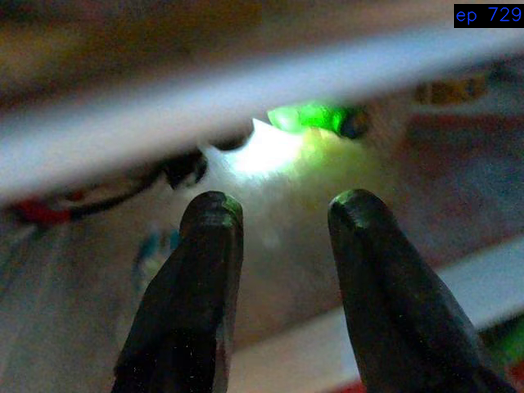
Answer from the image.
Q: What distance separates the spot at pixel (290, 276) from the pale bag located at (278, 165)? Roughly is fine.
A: 0.16 m
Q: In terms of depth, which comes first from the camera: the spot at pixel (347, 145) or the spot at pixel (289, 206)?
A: The spot at pixel (289, 206)
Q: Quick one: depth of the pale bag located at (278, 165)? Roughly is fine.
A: 0.36 m
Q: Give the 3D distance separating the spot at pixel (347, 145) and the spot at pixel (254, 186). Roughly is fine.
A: 0.11 m
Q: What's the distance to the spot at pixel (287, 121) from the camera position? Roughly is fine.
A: 0.40 m
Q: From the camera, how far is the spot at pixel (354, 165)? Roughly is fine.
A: 0.33 m
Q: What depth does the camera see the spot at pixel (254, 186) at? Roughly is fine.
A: 0.34 m
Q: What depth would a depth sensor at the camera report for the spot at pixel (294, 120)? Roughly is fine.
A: 0.40 m
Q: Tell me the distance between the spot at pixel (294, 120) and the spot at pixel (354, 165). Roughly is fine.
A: 0.10 m
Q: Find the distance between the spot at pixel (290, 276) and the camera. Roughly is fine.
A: 0.23 m
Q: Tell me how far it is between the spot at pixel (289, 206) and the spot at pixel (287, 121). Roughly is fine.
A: 0.14 m
